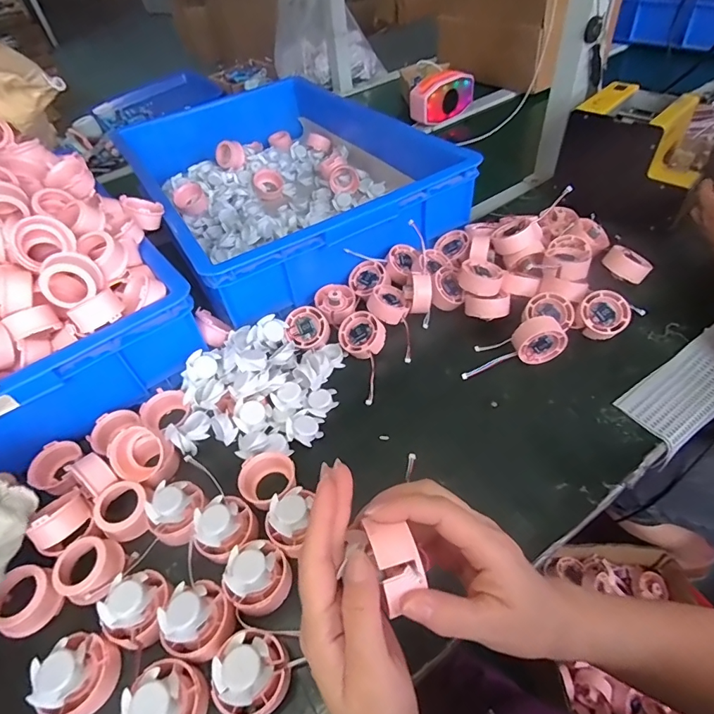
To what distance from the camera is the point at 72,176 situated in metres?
0.570

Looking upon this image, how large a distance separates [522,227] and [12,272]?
589 millimetres

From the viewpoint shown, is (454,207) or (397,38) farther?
(397,38)

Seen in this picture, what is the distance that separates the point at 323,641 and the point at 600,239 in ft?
1.987

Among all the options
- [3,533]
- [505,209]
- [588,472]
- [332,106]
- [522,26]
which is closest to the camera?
[3,533]

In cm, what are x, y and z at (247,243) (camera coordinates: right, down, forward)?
(-16.9, -17.4, 68.8)

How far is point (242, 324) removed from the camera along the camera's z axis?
0.570 metres

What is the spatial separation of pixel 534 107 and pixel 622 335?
73.2 cm

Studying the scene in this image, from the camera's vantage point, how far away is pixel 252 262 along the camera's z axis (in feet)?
1.721

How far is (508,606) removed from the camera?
0.246 meters

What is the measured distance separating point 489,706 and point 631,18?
152.6cm

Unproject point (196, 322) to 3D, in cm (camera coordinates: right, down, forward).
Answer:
(-19.0, -4.0, 52.9)

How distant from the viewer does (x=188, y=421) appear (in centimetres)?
48.4

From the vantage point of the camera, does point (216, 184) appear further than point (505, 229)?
Yes

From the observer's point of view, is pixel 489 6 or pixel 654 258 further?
pixel 489 6

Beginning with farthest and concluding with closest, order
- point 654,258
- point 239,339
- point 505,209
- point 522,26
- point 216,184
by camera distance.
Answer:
point 522,26 > point 216,184 > point 505,209 > point 654,258 > point 239,339

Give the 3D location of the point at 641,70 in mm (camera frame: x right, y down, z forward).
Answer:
(761, -767, 1198)

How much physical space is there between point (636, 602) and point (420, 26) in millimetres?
1675

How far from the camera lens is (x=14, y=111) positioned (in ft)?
2.026

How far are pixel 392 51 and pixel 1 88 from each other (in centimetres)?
133.9

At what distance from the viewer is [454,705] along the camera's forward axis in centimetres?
46.6

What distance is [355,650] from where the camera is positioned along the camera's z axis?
0.727ft

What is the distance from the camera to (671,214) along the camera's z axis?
23.98 inches
